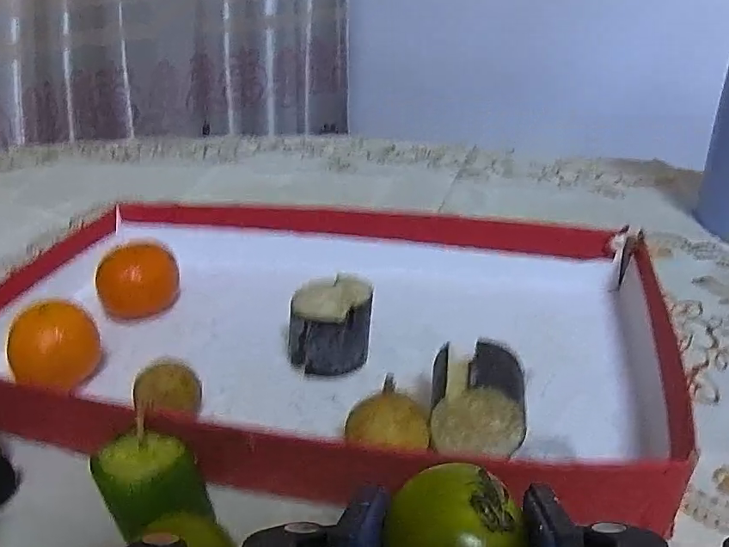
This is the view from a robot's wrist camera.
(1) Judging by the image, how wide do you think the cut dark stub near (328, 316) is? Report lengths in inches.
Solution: 1.3 inches
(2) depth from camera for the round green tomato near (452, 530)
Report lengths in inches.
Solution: 4.8 inches
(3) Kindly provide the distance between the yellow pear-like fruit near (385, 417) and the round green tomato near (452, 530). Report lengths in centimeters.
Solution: 9.4 centimeters
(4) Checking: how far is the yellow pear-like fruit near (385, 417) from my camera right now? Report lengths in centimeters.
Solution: 21.3 centimeters
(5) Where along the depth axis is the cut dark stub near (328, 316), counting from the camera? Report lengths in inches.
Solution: 10.1 inches
